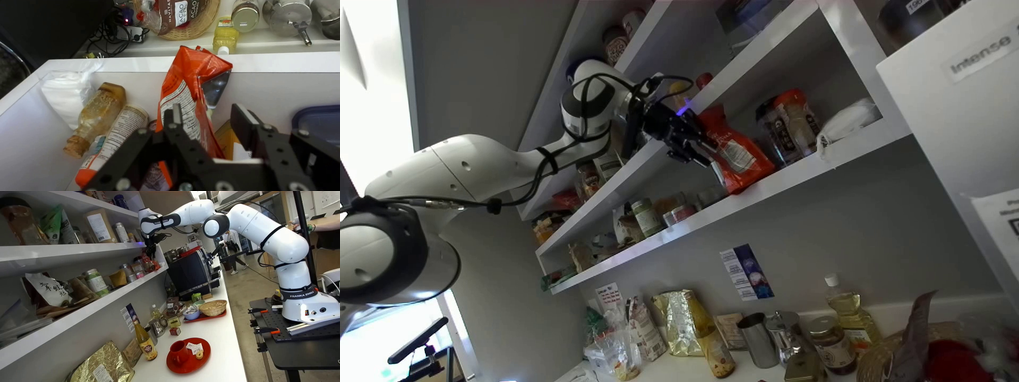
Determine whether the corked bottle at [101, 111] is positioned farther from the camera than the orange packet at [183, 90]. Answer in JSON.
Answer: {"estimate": true}
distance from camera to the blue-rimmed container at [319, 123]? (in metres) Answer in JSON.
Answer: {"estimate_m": 0.230}
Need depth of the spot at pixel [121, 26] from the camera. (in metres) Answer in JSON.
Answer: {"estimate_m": 0.731}
